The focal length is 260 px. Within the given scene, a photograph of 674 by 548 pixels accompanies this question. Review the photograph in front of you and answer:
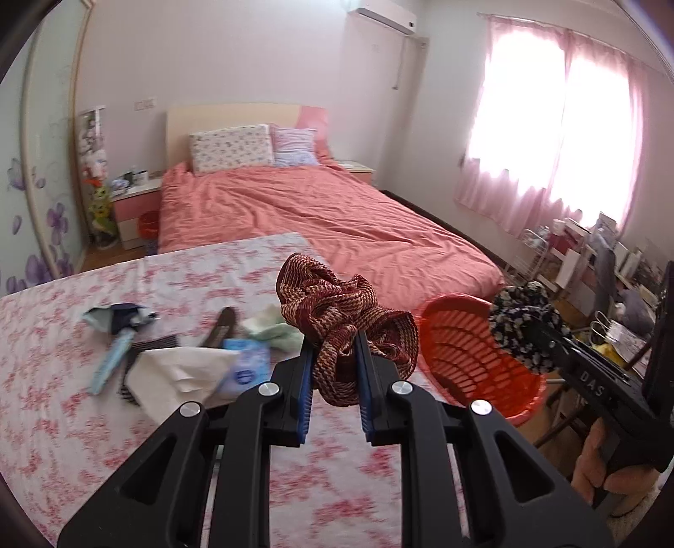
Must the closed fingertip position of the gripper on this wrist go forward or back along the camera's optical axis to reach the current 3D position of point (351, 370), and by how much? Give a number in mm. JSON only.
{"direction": "back", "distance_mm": 33}

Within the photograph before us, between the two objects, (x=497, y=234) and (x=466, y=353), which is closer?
(x=466, y=353)

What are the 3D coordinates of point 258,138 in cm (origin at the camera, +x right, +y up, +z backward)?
(-62.8, 112.4, -186.3)

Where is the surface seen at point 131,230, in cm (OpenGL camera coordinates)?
(-154.7, 33.8, -150.9)

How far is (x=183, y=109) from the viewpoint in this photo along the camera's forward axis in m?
1.503

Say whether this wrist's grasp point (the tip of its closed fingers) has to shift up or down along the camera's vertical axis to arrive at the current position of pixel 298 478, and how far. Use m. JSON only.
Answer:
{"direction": "down", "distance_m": 0.150}

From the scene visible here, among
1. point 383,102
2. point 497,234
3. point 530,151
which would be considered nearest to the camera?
point 530,151

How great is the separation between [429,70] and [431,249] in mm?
2668

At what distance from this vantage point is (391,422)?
0.064 m

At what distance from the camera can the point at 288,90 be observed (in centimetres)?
194.9

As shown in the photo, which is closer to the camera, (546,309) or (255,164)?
(546,309)

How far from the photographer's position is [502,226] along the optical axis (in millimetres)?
2089

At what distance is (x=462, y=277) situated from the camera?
1016mm

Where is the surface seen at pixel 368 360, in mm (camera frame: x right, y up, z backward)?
(12, -30, -88)

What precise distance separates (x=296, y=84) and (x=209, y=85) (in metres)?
0.816

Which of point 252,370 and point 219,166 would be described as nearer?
point 252,370

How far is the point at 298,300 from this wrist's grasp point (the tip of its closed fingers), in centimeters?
3.1

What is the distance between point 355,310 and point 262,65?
250.9 cm

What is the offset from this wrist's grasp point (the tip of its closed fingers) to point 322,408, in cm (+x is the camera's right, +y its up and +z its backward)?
(-1.3, -10.6, -11.9)

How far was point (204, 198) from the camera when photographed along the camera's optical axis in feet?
4.316

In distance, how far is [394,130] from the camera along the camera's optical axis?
2.857 metres

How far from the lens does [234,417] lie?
60mm

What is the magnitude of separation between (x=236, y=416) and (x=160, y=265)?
44.3cm

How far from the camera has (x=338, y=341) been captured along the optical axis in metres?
0.102

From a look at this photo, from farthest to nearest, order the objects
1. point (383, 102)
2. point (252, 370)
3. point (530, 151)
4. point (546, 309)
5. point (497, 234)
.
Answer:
point (383, 102)
point (497, 234)
point (530, 151)
point (252, 370)
point (546, 309)

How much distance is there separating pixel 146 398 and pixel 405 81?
3.559 metres
